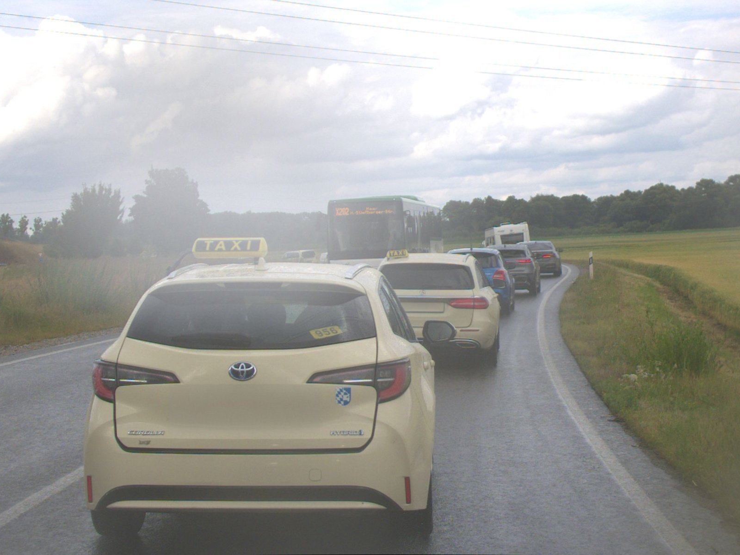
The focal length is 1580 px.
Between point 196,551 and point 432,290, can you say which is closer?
point 196,551

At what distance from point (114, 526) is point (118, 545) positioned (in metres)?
0.10

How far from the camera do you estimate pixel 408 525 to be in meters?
7.22

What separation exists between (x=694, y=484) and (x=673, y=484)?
15 cm

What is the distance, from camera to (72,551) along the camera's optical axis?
297 inches

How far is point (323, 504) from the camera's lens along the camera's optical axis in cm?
714

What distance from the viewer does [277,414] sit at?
7.16m

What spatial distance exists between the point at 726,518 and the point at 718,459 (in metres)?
1.54

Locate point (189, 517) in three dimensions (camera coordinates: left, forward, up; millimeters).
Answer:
(812, 7146, -1075)

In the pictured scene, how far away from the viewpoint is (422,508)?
7.29 meters

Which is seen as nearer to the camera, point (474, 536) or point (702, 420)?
point (474, 536)

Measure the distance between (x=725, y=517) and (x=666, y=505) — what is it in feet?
1.43

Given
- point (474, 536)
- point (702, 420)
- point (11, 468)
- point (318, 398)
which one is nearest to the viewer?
point (318, 398)

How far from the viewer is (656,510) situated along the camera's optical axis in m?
9.29

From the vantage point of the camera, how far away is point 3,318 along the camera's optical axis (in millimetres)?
35392

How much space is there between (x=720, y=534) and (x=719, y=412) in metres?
5.95

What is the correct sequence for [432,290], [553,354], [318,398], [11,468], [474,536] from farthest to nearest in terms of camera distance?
[553,354] → [432,290] → [11,468] → [474,536] → [318,398]

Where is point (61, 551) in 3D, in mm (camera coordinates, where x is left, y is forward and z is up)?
(1467, 7542, -1296)

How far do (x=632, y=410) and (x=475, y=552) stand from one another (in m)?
6.72

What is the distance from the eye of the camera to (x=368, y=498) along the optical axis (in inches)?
282

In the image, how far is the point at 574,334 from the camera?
27616mm

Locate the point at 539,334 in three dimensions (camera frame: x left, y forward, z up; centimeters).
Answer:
(-289, 2714, -97)

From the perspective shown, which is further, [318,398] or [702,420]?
[702,420]
